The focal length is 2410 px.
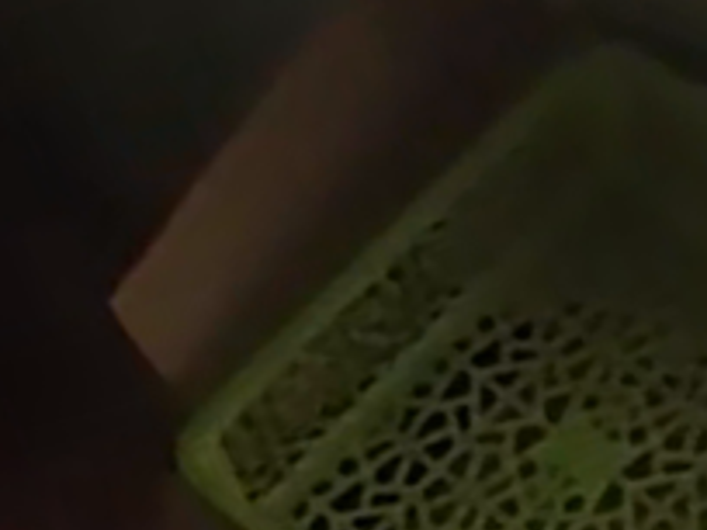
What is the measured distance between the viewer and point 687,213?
3.688ft

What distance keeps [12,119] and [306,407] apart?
43.3 centimetres

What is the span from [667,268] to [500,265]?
0.08 metres

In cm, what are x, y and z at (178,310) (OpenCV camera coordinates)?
(-7.4, 1.9, 104.0)

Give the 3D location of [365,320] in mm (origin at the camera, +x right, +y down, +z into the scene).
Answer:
(5, 25, 1090)

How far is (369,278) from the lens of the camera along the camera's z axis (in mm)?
1072

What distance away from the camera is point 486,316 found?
1.14 meters

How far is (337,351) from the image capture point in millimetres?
1088

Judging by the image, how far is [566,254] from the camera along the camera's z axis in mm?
1144

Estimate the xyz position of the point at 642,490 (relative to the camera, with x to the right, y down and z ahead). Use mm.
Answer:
(130, 102, 1081)

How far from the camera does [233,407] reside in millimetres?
1034

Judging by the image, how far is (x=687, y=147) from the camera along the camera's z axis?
3.567 feet

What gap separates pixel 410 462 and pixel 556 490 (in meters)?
0.07

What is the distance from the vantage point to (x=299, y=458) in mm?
1101

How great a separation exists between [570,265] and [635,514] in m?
0.14

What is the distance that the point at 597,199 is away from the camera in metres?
1.13

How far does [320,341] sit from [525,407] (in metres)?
0.11

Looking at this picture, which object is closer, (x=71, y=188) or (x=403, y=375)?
(x=403, y=375)

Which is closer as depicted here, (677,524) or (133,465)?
(677,524)

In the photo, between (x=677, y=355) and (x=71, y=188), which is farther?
(x=71, y=188)

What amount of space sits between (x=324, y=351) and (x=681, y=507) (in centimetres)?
17.5
